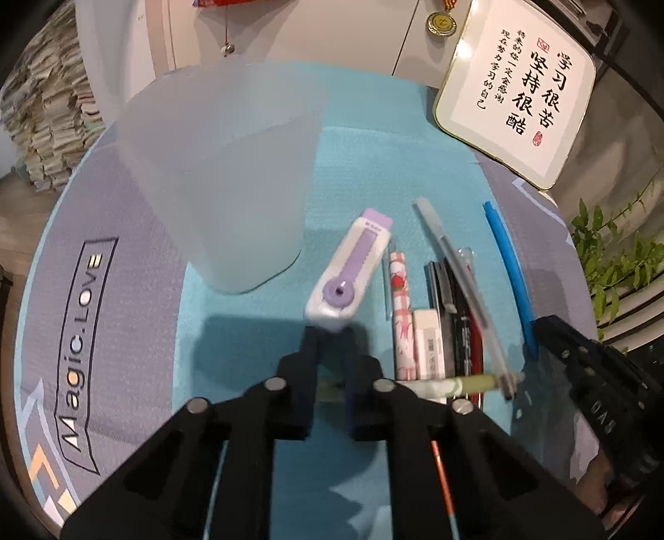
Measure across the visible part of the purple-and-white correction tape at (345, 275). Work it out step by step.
Physical size ≈ 2.5 cm
Opposite edges: (329, 260), (370, 281)
Size in pixels = √((370 - 329)² + (281 - 260)²) = 46 px
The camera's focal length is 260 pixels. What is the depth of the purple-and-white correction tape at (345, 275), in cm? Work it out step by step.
Distance from the camera = focal length × physical size / size in pixels = 260 × 2.5 / 46 = 14.1 cm
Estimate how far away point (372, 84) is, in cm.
26.3
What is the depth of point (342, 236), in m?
0.16
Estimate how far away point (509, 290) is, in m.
0.17
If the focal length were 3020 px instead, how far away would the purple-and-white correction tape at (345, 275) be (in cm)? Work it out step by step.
Distance from the camera = focal length × physical size / size in pixels = 3020 × 2.5 / 46 = 164.1 cm
